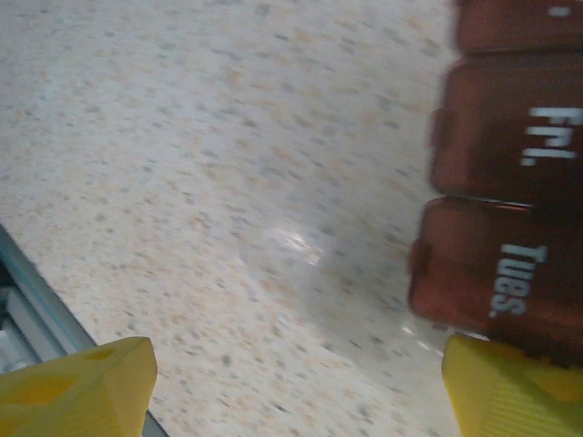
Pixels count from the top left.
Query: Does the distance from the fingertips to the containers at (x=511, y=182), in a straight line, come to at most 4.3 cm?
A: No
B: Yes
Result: A
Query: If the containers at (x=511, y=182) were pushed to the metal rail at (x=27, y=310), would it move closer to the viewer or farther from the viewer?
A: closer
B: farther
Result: B
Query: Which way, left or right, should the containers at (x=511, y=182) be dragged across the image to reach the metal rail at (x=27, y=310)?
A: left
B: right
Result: A
